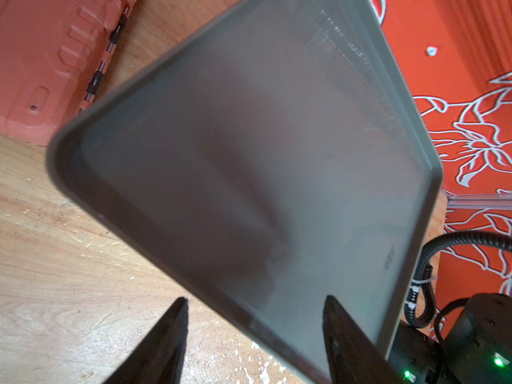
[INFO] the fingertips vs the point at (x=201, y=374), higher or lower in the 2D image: higher
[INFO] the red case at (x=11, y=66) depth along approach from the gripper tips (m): 0.13
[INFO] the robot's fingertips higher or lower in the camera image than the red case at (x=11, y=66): lower
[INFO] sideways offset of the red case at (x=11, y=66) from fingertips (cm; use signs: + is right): -19
